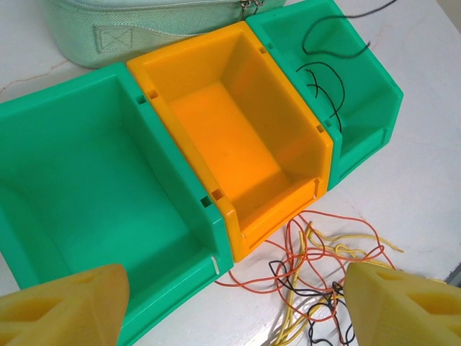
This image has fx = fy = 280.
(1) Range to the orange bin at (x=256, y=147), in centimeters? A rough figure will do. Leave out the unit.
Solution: 31
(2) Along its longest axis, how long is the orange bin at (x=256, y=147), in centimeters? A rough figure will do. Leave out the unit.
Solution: 18
